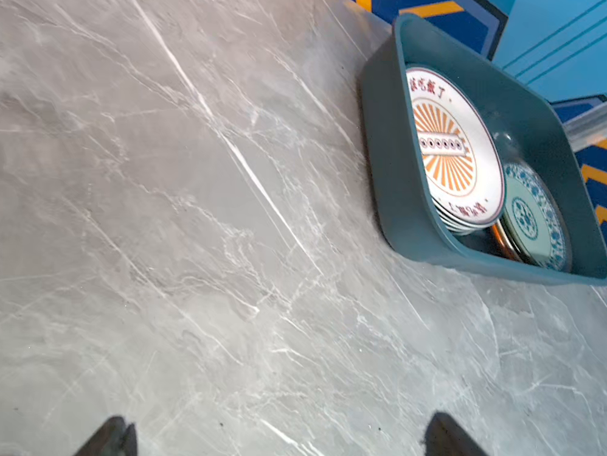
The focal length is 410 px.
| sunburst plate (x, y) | (451, 143) |
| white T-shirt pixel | White T-shirt not found. |
